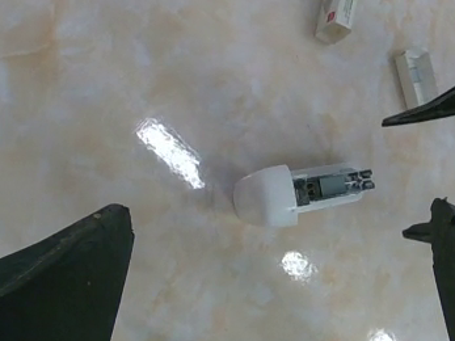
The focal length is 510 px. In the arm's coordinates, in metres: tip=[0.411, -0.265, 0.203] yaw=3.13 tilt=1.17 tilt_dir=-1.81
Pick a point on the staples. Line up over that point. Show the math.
Staples: pixel (340, 0)
Where the gripper would land: (136, 245)
Offset right in the image ≈ 0.129 m
Offset up in the image ≈ 0.179 m
Image right, in the arm's axes = (cos(yaw), sin(yaw)) = (cos(3.13), sin(3.13)) = (-1.000, 0.012)
Image up, in the arm's axes = (-sin(yaw), cos(yaw)) = (-0.012, -1.000)
Move = offset right × image right + offset up × image up = 0.129 × (-1.000, 0.012) + 0.179 × (-0.012, -1.000) = (-0.131, -0.177) m
Goal = tip + move = (0.411, -0.265) + (-0.131, -0.177) = (0.280, -0.442) m
Length of the move = √((-0.131)² + (-0.177)²) = 0.220 m
Already lined up (within 0.02 m)? 0.220 ≥ 0.02, so no
